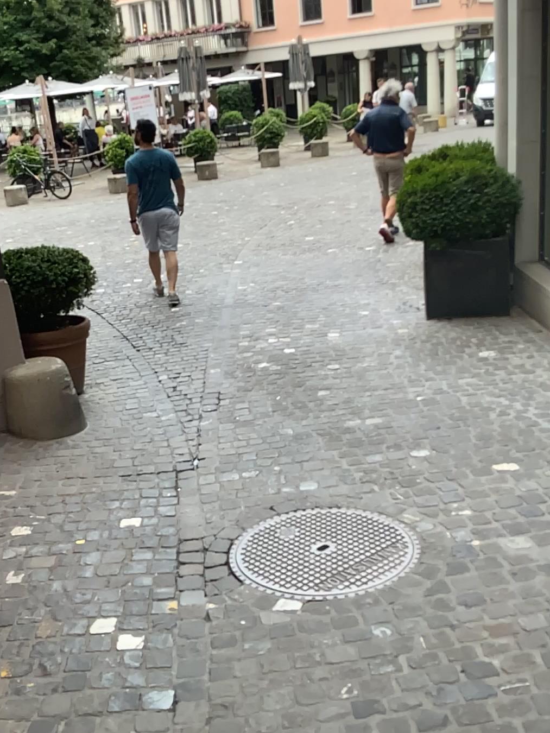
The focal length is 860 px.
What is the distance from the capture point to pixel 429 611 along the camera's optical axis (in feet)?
9.41

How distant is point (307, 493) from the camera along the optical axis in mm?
3866

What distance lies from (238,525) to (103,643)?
0.92m

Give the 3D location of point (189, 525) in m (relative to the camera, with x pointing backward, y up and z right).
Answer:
(-3.66, -0.68, -0.36)

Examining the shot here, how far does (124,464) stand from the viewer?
437 centimetres

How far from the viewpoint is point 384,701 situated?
8.08 feet

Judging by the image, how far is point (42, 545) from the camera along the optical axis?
138 inches

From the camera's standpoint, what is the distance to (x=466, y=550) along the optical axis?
3234mm

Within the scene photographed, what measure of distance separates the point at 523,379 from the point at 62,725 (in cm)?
333

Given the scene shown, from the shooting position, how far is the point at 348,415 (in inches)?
186

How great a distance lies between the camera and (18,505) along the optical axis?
3905 mm

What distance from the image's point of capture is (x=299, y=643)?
2.78 meters

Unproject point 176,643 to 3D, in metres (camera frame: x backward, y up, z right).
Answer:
(-2.83, -0.91, -0.32)

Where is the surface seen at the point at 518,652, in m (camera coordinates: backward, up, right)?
(-2.60, -0.84, 0.71)
